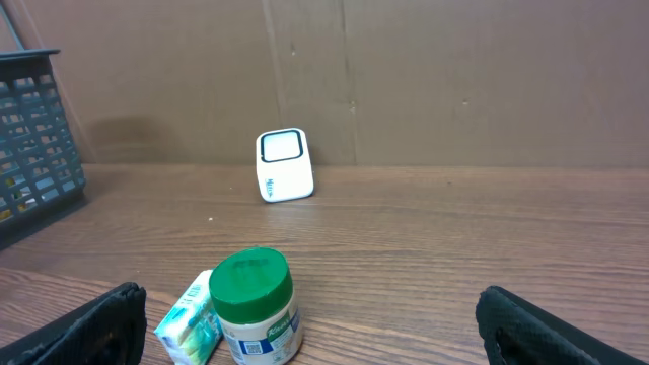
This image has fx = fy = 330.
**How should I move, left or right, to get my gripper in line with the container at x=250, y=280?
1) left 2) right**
1

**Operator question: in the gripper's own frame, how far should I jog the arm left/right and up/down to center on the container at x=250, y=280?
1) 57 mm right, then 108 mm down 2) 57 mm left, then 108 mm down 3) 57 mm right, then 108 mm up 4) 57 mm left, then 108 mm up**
2

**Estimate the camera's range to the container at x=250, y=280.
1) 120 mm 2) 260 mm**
2

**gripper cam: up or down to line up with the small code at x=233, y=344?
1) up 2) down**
2

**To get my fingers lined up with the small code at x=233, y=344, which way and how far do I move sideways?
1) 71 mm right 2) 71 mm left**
2

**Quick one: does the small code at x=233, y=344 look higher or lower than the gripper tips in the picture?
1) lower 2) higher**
1

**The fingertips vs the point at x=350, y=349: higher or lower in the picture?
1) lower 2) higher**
2

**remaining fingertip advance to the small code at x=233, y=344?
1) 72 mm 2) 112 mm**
2

